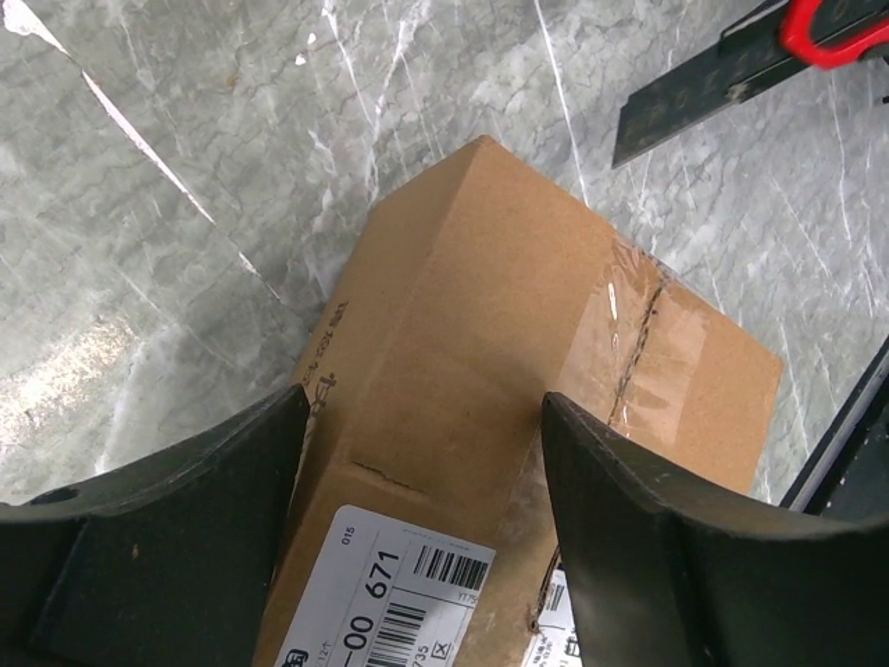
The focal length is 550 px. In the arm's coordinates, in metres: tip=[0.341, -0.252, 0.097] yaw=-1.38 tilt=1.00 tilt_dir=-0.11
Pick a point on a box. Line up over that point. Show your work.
Box: at (472, 334)
Where the gripper would land: (421, 401)
Error right in the picture ≈ 0.009 m
Error up in the picture ≈ 0.019 m
Picture right, in the arm's axes = (cos(yaw), sin(yaw)) = (cos(-1.38), sin(-1.38)) = (0.190, -0.982)
Picture up, in the arm's axes = (-sin(yaw), cos(yaw)) = (0.982, 0.190)
Move = error right × picture right + error up × picture up = 0.009 × (0.190, -0.982) + 0.019 × (0.982, 0.190) = (0.020, -0.005) m
New position = tip + move = (0.341, -0.252) + (0.020, -0.005) = (0.361, -0.257) m
Length of the move = √(0.020² + (-0.005)²) = 0.021 m
Lined up before moving (within 0.02 m)? 0.021 ≥ 0.02, so no
